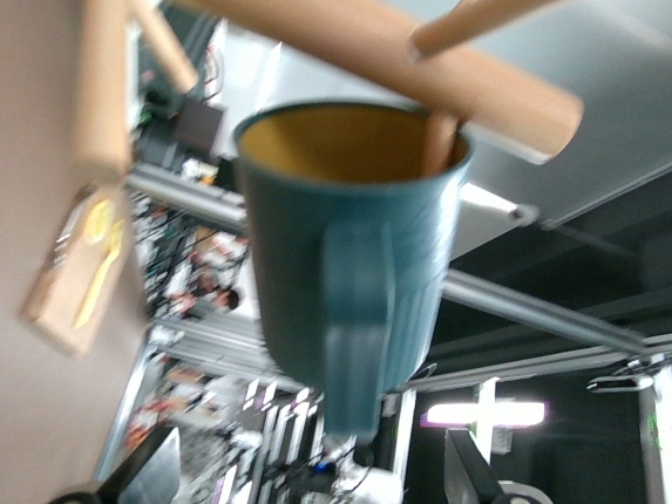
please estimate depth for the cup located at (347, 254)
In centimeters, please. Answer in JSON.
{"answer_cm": 13.2}
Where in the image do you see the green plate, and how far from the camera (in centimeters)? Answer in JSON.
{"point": null, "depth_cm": null}
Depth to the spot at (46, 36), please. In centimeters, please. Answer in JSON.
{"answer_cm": 38.3}
